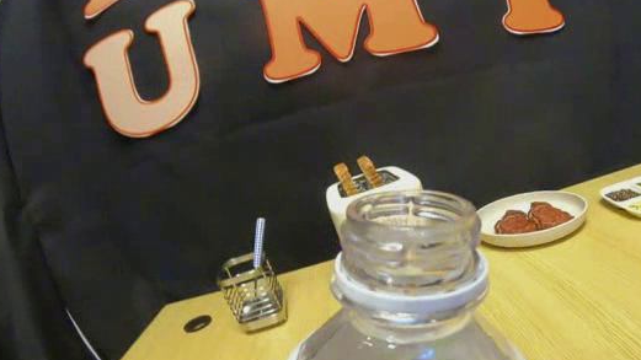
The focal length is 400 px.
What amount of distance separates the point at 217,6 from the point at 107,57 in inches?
10.28

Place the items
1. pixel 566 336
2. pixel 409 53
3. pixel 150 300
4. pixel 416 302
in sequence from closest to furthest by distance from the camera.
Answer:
pixel 416 302, pixel 566 336, pixel 409 53, pixel 150 300

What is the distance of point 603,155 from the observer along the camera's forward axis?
2.333 feet

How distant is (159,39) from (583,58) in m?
0.87

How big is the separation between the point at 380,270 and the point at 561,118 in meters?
0.80

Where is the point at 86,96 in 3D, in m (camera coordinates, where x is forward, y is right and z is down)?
(0.749, -0.514, -0.218)

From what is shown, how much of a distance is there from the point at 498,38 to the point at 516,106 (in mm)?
160

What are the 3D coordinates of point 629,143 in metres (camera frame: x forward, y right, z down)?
(0.703, 0.671, -0.120)

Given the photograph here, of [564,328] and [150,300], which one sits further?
[150,300]

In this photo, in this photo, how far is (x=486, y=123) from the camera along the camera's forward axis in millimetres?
713

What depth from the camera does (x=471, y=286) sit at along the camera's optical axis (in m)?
0.08

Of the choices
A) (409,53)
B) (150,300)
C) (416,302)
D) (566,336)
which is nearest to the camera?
(416,302)

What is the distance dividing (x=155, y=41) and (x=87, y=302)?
67.3cm

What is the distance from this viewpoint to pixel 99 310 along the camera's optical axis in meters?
0.81

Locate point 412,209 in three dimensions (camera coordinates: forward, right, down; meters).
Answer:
(0.086, 0.020, 0.007)

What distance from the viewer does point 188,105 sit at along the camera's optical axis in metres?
0.74

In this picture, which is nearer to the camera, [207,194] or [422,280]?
[422,280]

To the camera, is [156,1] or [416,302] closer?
[416,302]

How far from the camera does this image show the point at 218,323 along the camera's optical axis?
0.52 m

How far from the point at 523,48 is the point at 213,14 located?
0.61 meters

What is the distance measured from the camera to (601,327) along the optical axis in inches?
10.67

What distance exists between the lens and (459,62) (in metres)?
0.70

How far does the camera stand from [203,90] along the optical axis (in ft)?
2.40
